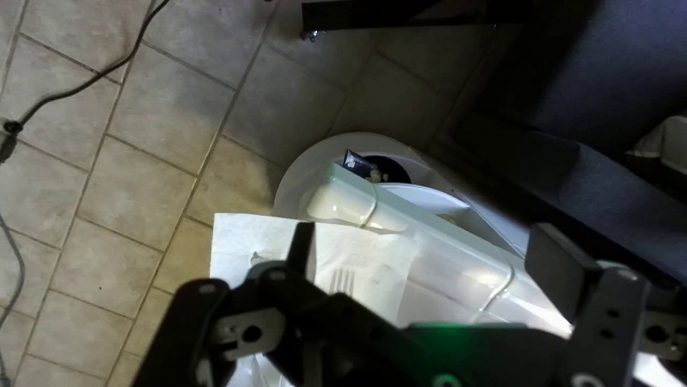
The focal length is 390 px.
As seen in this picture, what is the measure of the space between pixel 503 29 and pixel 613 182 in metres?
0.72

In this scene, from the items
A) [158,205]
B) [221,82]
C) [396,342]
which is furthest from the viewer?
[158,205]

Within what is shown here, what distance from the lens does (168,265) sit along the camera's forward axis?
141.6 cm

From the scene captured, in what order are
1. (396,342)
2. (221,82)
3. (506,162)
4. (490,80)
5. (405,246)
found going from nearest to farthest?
(396,342)
(405,246)
(506,162)
(490,80)
(221,82)

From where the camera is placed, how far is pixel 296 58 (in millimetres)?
1204

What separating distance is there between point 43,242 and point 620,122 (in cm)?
175.1

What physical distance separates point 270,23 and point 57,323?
1344 mm

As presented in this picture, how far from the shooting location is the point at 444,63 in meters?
1.23

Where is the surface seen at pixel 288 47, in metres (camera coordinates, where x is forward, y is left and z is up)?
(1.192, 0.175, 0.447)

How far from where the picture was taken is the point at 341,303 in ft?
0.31

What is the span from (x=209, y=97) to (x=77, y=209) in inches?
23.86

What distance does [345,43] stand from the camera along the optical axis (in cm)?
119.9

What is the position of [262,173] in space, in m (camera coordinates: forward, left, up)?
(1.316, 0.281, 0.071)

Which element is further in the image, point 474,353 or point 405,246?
point 405,246

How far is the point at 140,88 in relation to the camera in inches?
47.63

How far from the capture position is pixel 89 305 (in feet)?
4.79

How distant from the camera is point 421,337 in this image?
0.09 m

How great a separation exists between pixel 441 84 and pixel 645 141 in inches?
22.31

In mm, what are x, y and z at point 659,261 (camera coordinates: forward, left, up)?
(755, -599, -127)

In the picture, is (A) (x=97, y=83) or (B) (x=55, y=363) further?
(B) (x=55, y=363)

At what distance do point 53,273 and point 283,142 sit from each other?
959mm

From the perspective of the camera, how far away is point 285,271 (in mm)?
118

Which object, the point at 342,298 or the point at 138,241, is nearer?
the point at 342,298
